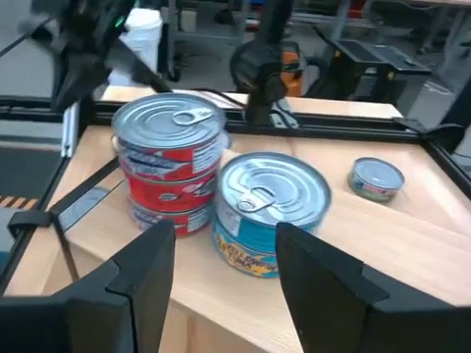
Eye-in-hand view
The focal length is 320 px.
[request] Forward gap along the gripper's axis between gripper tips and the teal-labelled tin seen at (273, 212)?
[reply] 10.4 cm
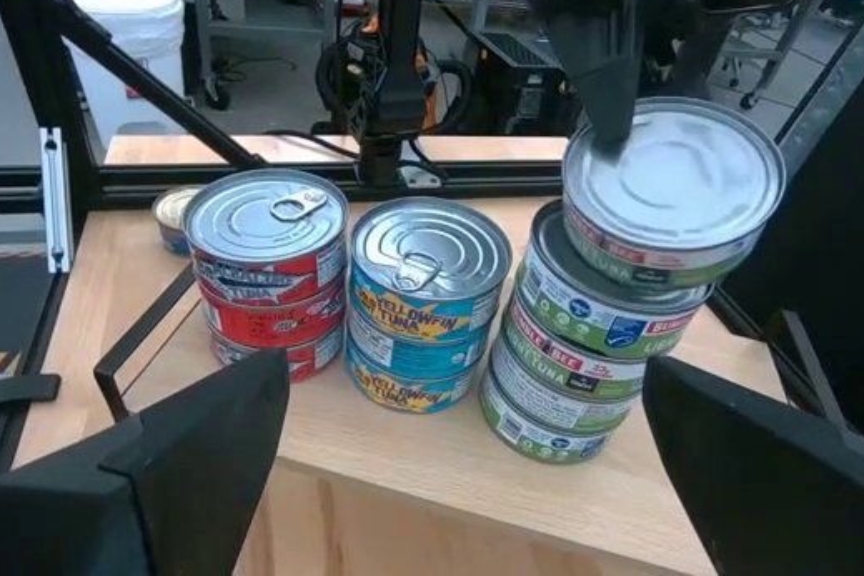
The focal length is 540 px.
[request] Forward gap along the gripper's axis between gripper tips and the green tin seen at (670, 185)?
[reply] 12.0 cm
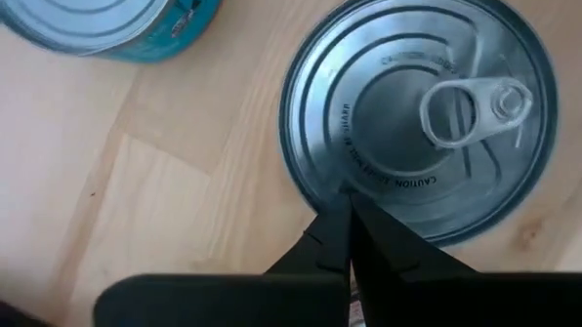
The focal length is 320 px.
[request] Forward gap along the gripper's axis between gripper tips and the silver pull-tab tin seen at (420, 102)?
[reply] 2.8 cm
